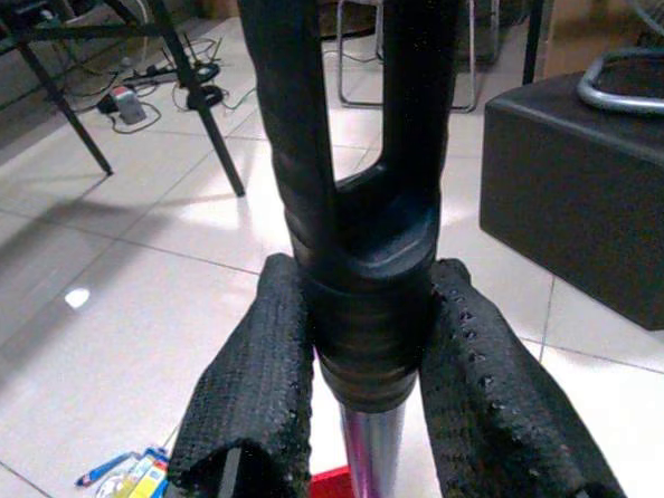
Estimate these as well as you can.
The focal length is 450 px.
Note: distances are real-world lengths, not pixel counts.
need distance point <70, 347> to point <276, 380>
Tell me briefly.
Looks like 106.8 cm.
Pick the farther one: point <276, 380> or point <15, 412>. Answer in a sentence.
That's point <15, 412>.
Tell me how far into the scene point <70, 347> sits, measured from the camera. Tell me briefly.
Roughly 96.1 cm from the viewpoint.
